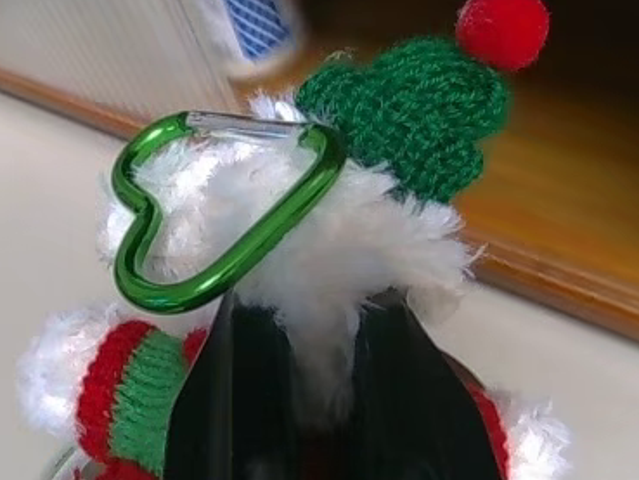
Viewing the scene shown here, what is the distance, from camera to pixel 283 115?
110 millimetres

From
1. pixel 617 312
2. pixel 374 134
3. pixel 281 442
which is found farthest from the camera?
pixel 617 312

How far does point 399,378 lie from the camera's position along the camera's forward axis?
0.09 metres

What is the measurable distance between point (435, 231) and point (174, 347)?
4.3 cm

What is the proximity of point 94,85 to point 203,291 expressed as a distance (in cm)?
26.3

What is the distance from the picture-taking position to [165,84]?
292 mm

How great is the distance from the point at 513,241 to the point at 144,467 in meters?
0.18

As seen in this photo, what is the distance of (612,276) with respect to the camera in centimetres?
24.2

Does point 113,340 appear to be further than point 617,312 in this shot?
No

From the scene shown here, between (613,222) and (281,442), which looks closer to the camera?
(281,442)

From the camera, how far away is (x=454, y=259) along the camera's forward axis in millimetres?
102

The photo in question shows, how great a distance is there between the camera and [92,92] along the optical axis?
1.092 feet

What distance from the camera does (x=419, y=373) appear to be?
8.6 centimetres

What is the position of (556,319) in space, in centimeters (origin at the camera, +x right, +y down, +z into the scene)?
(8.2, 2.8, 24.7)

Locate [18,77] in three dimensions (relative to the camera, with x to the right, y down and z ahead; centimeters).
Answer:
(-17.2, -9.3, 37.1)

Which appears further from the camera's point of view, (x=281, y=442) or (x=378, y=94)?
(x=378, y=94)

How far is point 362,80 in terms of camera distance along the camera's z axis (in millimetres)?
106

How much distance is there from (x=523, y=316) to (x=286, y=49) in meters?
0.15

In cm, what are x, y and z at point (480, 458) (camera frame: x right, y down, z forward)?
(1.8, 2.4, 7.7)

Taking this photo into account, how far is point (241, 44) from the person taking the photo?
0.941ft

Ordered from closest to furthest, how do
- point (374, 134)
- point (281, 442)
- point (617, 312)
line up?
point (281, 442)
point (374, 134)
point (617, 312)

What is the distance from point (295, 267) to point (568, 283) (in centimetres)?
17.3

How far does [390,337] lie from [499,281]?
6.98 inches
